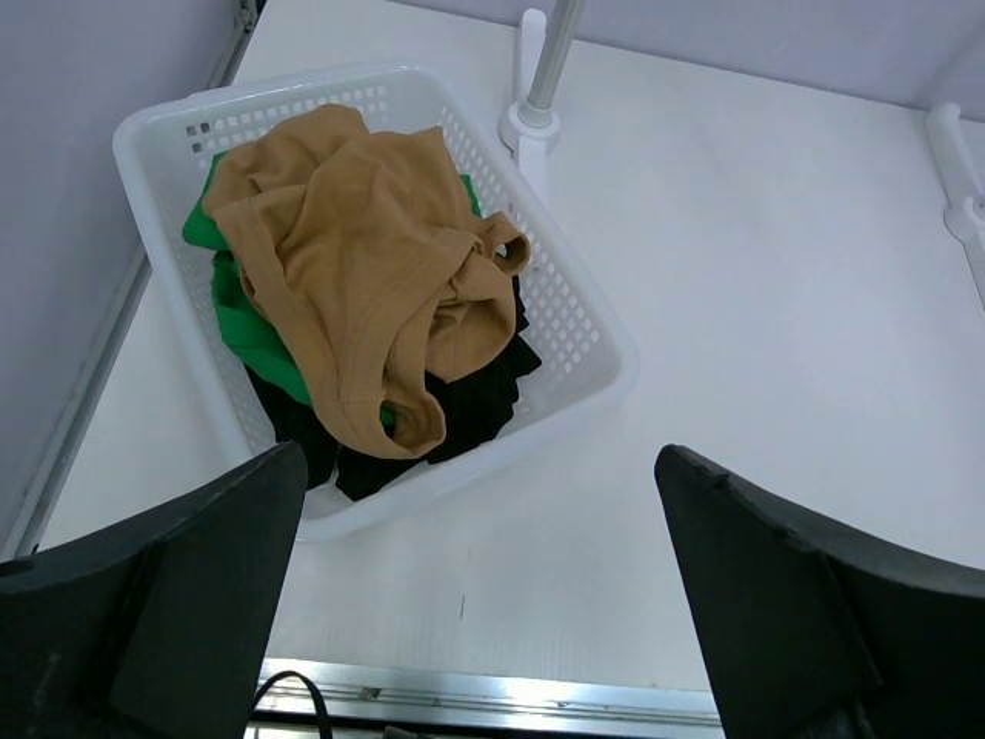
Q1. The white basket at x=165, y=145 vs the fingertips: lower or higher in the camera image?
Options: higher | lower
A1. higher

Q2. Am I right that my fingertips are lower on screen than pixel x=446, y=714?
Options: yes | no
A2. no

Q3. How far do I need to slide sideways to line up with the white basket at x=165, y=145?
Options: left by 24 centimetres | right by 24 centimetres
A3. left by 24 centimetres

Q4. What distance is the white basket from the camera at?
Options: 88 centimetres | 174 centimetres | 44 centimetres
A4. 44 centimetres

